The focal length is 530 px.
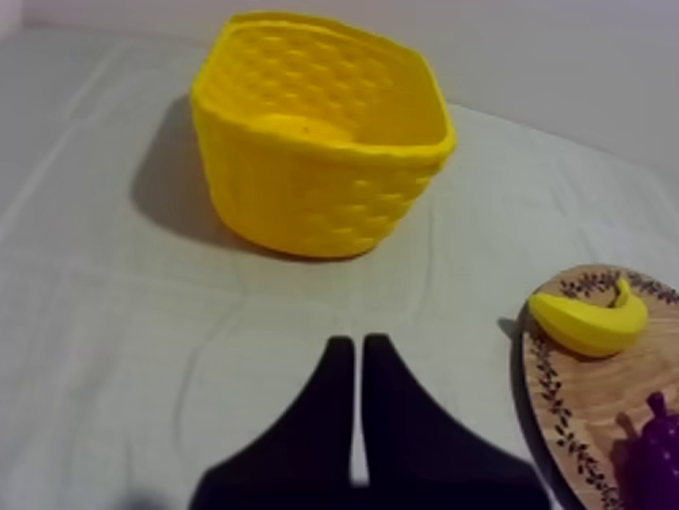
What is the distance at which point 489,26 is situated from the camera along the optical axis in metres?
0.65

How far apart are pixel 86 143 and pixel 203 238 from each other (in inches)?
7.18

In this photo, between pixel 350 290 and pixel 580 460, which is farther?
pixel 350 290

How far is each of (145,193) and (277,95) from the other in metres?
0.18

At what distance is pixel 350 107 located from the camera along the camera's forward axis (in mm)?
546

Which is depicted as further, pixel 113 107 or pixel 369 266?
pixel 113 107

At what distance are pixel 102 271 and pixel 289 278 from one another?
14.1 cm

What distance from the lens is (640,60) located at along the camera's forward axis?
2.160 feet

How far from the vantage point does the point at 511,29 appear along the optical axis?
646 millimetres

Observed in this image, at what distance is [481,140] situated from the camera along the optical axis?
67.4 centimetres

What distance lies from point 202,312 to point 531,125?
0.60m

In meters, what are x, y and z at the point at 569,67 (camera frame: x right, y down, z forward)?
(0.334, -0.275, 0.676)

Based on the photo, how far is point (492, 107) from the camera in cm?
72.5

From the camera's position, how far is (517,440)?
1.068 feet

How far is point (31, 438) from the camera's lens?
24.6 cm

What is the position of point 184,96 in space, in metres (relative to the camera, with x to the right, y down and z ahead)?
(-0.180, -0.183, 0.572)

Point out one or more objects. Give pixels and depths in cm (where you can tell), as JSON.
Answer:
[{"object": "yellow banana", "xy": [591, 322], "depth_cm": 37.6}, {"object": "yellow basket", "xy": [320, 130]}, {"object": "round wooden board", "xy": [599, 402], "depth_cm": 36.6}]

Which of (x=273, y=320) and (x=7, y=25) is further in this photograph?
(x=7, y=25)
